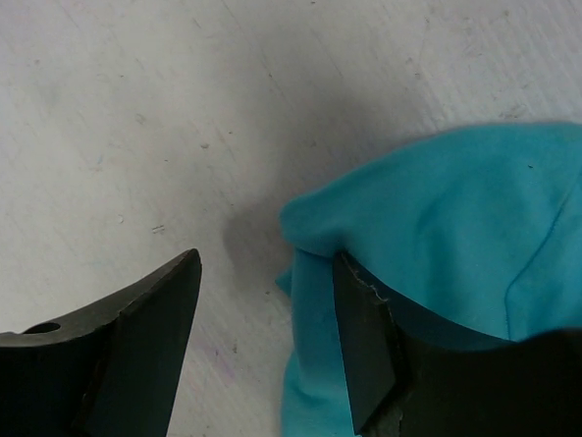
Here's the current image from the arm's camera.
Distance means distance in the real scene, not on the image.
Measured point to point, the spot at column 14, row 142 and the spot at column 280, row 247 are 0.139 metres apart.
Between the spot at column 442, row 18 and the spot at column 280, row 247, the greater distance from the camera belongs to the spot at column 280, row 247.
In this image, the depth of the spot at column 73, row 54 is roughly 0.165 metres.
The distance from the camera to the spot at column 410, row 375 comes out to 0.067 metres.
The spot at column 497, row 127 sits 0.135 metres from the camera.
